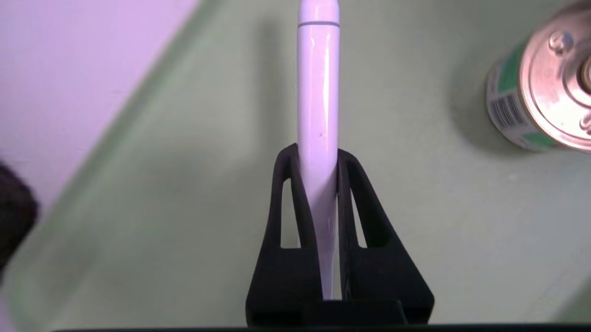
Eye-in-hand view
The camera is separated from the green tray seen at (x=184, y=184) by 7.3 inches.
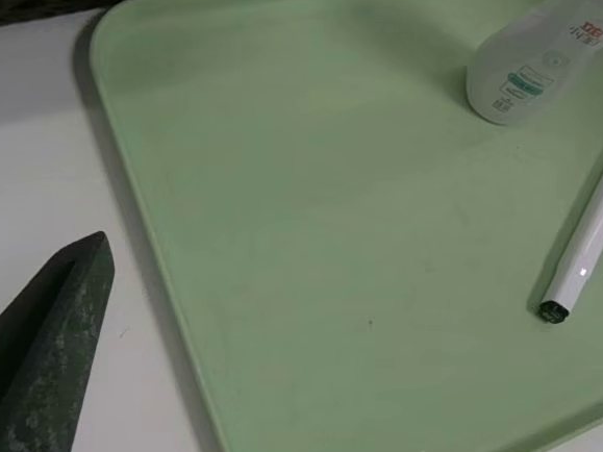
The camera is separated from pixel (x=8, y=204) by 11.5 inches.
